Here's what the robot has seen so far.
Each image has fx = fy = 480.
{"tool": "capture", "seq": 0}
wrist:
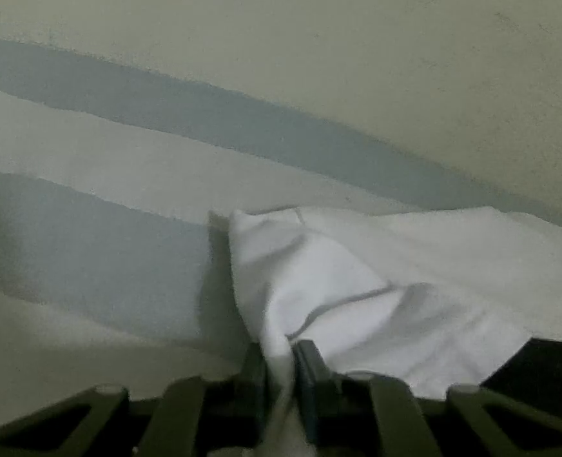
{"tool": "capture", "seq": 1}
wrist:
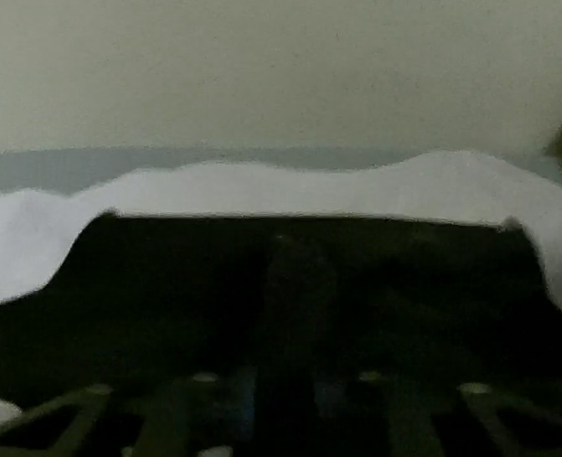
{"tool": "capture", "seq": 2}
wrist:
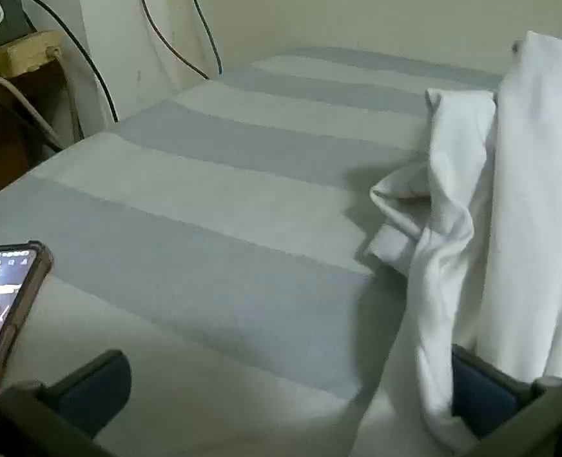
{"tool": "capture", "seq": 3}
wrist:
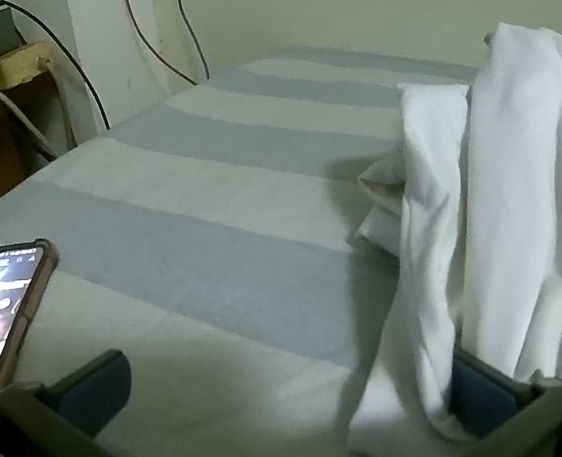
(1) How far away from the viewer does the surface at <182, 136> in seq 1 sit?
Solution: approx. 31 centimetres
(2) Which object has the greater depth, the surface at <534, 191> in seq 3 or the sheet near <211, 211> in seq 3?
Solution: the sheet near <211, 211> in seq 3
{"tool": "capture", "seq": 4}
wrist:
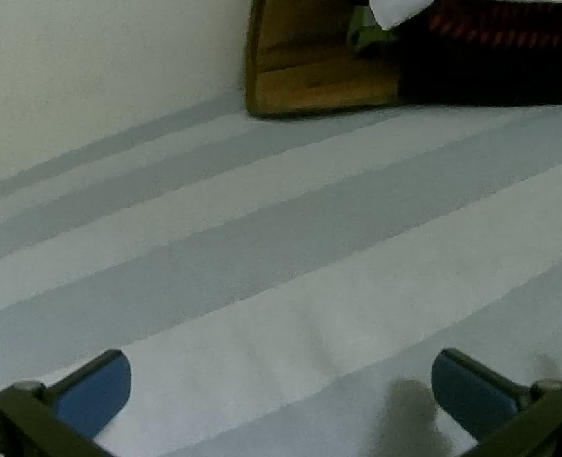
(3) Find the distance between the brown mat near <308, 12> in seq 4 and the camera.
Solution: approx. 44 centimetres
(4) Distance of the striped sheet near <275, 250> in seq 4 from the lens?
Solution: approx. 24 centimetres
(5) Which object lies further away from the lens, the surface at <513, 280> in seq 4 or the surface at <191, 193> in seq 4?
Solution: the surface at <191, 193> in seq 4
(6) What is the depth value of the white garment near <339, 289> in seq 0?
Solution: approx. 17 centimetres
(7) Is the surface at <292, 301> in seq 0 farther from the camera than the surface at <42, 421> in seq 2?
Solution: yes
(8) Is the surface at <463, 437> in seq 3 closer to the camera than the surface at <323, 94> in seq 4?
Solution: yes
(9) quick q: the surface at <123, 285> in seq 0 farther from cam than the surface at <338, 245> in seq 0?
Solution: no
